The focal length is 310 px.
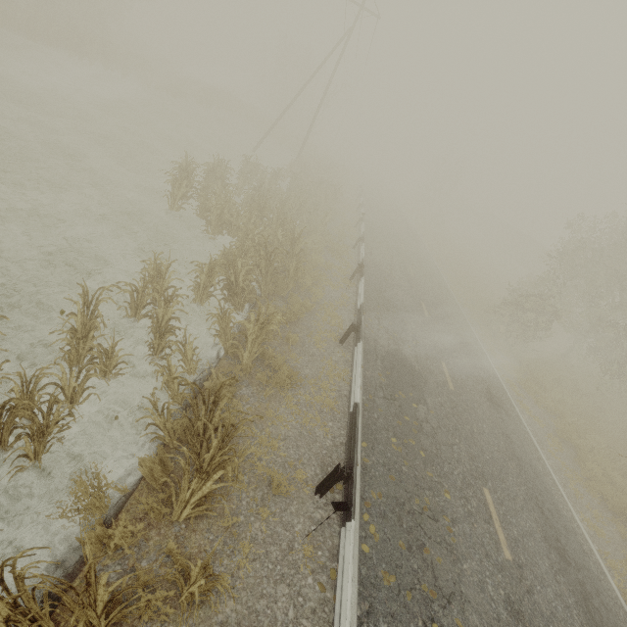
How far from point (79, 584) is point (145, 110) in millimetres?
26844

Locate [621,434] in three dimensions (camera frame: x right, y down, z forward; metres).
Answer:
(15.27, 6.00, 15.54)

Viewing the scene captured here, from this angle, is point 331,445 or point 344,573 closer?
point 344,573

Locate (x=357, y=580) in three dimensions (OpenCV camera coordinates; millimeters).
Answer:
(693, 4245, 4984)

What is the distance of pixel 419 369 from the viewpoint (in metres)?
10.9

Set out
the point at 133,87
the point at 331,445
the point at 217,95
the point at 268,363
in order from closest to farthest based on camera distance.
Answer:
the point at 331,445, the point at 268,363, the point at 133,87, the point at 217,95

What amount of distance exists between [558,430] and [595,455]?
1.81 m

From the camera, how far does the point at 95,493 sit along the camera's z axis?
4355mm

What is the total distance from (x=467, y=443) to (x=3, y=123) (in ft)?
64.0

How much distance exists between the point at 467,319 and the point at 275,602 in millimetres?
17488

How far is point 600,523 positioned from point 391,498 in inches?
325

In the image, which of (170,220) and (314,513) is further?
(170,220)

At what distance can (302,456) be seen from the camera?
6.42 metres

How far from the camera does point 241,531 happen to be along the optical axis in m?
4.89

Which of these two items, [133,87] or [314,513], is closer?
[314,513]

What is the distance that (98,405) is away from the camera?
588 centimetres

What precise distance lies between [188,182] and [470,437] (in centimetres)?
1325

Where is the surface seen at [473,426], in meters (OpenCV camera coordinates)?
(5.00, 3.53, 9.78)

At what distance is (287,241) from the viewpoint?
1147 centimetres

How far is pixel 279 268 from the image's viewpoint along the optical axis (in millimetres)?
12312

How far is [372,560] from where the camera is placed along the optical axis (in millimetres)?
5312

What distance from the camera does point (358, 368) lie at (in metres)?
8.16

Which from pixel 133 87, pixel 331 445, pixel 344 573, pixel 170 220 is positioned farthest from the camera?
pixel 133 87
